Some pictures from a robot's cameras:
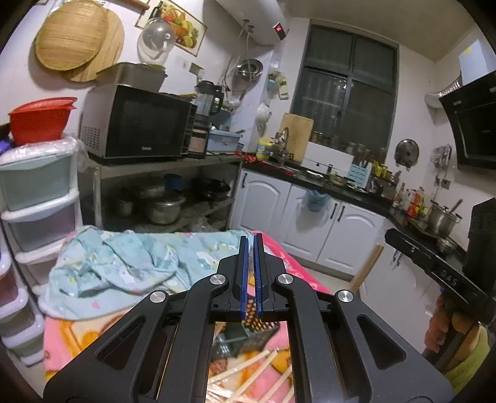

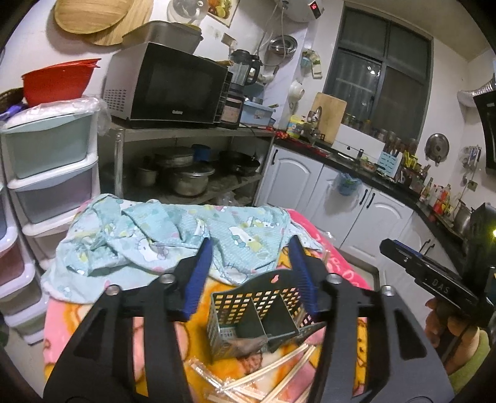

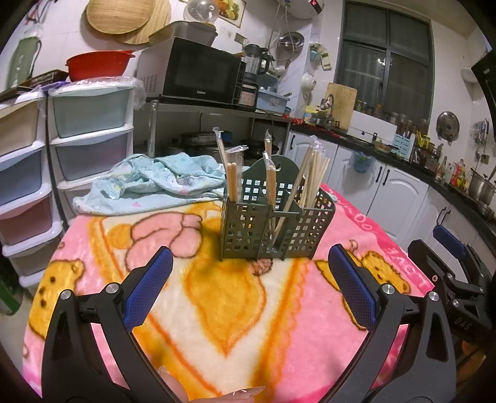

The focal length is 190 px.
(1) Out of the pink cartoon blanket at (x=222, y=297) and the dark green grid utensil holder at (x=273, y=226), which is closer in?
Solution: pink cartoon blanket
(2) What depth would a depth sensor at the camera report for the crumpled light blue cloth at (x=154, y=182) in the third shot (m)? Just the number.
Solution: 0.42
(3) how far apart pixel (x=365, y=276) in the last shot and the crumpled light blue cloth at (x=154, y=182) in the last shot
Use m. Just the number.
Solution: 0.45
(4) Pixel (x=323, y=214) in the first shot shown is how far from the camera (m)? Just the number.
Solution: 1.39
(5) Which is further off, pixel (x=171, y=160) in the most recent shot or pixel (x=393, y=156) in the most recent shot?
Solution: pixel (x=393, y=156) in the most recent shot
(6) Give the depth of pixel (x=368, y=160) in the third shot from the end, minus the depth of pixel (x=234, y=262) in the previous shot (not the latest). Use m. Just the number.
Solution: 1.24
